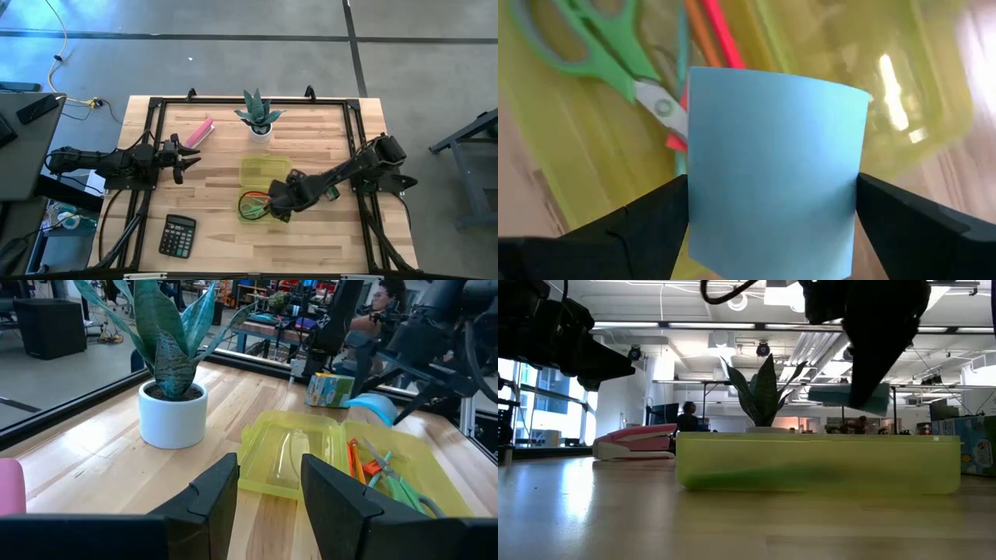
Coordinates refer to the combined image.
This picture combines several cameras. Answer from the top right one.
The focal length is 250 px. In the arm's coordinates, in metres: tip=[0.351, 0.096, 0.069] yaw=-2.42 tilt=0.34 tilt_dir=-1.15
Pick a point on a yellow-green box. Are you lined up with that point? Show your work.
Yellow-green box: pixel (934, 101)
Spot straight below the gripper: (776, 183)
Error right in the picture ≈ 0.149 m
Error up in the picture ≈ 0.048 m
Picture right, in the arm's axes = (cos(yaw), sin(yaw)) = (cos(-2.42), sin(-2.42)) = (-0.751, -0.661)
Picture up, in the arm's axes = (-sin(yaw), cos(yaw)) = (0.661, -0.751)
Move = error right × picture right + error up × picture up = 0.149 × (-0.751, -0.661) + 0.048 × (0.661, -0.751) = (-0.080, -0.135) m
Target = tip + move = (0.351, 0.096) + (-0.080, -0.135) = (0.271, -0.039) m
Distance to move = √((-0.080)² + (-0.135)²) = 0.157 m
Lined up (within 0.02 m)? 0.157 ≥ 0.02, so no
